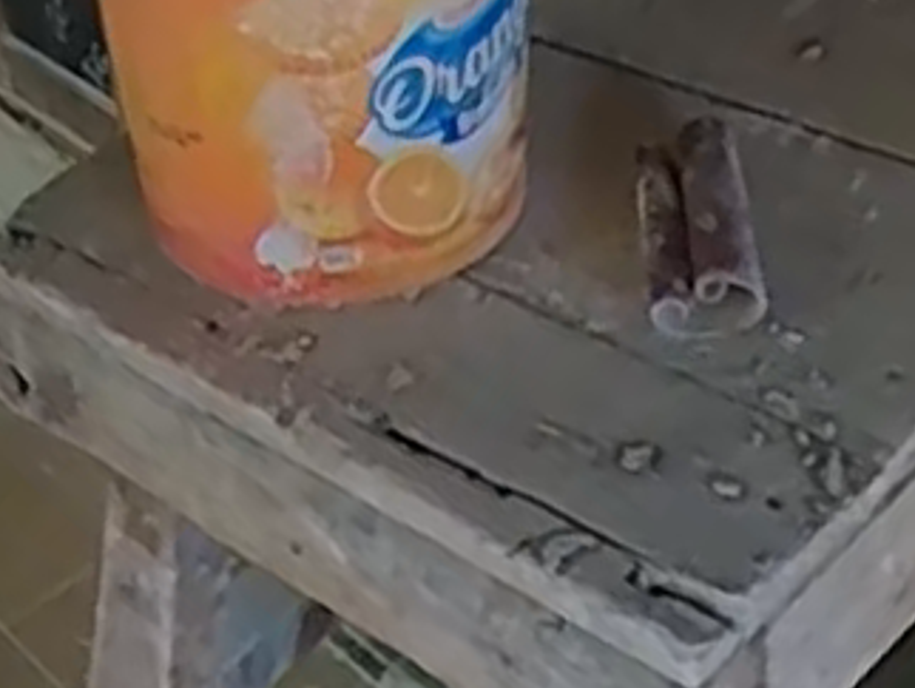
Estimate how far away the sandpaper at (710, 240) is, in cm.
57.2
